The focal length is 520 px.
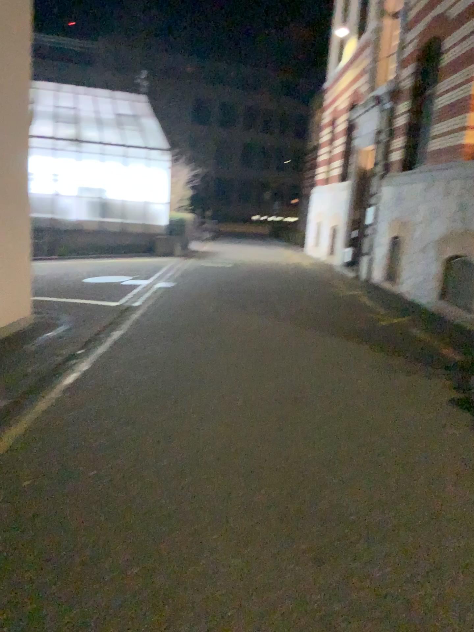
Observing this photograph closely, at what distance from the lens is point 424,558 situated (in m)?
2.37

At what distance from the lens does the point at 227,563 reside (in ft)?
7.41

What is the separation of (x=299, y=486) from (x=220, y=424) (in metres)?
0.95

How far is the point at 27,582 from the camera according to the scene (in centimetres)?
209

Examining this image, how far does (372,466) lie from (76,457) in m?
1.80

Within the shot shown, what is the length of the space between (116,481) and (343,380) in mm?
2612

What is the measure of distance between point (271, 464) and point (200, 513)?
0.69 metres

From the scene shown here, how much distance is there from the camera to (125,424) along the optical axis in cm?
366

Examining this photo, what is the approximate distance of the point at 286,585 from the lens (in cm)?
214

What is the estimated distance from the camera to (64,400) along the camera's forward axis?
4.05 meters

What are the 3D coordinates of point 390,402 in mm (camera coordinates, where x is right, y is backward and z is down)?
(1288, -4383, 781)

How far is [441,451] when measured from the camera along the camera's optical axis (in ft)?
11.5

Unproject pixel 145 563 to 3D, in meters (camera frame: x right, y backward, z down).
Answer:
(-0.38, -2.23, 1.08)

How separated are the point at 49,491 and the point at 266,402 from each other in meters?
1.93

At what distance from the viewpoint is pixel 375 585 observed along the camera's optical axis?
7.13ft

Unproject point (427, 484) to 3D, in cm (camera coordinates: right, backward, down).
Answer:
(111, -304, 101)

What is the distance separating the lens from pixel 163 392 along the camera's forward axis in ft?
14.3
